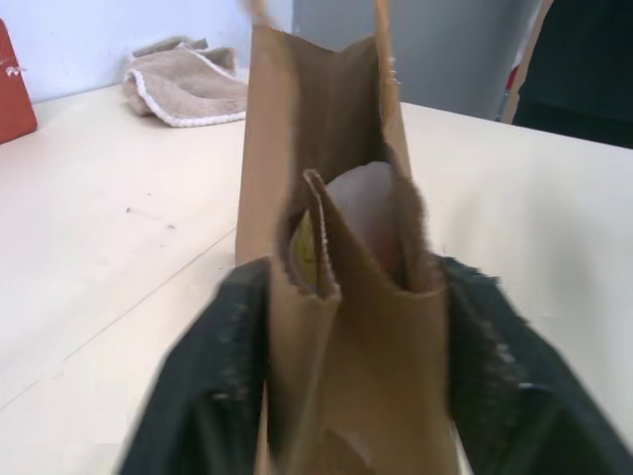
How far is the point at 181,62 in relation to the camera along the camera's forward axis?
1.794 feet

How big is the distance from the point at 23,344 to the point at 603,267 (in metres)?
0.40

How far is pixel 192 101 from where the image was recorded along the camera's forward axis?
1.637 ft

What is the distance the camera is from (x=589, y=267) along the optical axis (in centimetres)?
30.7

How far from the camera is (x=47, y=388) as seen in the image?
191 millimetres

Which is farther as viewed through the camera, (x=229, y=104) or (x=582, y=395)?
(x=229, y=104)

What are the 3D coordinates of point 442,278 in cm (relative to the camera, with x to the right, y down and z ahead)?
(2.3, 0.7, 7.2)

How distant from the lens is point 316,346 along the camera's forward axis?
0.06 metres

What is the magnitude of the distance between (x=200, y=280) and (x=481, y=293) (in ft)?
0.74

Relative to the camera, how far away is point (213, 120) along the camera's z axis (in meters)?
0.49

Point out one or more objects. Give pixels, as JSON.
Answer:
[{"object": "plush toy", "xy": [366, 212]}]

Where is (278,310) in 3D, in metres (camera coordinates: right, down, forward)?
(-0.007, 0.012, 0.067)

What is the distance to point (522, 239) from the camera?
33.0cm

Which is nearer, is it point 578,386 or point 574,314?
point 578,386

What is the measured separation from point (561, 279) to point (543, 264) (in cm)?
1.7

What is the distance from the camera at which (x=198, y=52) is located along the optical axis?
0.59 m

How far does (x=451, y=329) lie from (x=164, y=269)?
240 mm
